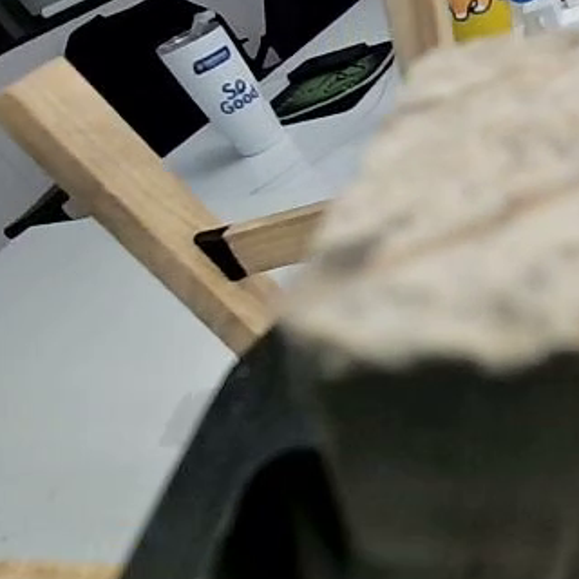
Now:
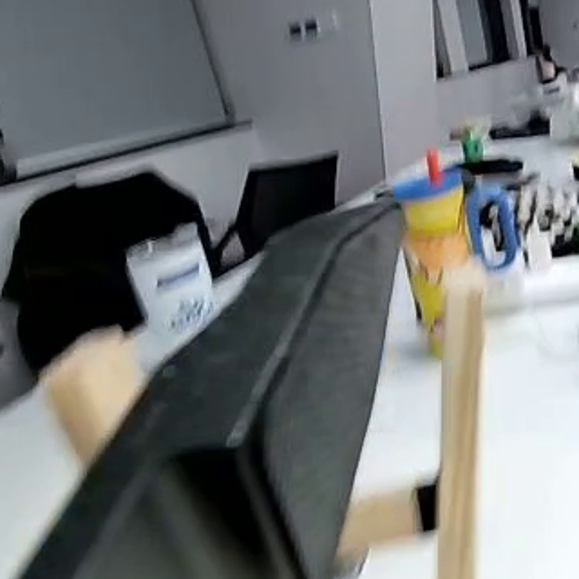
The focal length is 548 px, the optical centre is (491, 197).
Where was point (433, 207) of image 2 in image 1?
out of view
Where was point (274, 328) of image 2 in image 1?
on the gripper
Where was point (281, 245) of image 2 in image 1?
on the gripper
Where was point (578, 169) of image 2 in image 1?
out of view
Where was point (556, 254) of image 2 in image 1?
out of view
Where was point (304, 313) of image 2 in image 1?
on the gripper
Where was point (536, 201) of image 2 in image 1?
out of view
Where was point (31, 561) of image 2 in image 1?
on the gripper
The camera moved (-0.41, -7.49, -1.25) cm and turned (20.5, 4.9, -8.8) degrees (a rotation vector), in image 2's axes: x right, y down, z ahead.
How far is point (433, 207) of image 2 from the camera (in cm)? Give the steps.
Match in image 1: out of view, so can't triangulate
Depth: about 59.7 cm
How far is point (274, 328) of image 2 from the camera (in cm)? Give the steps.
Match in image 1: it moves with the camera, so can't triangulate
Depth: about 6.1 cm
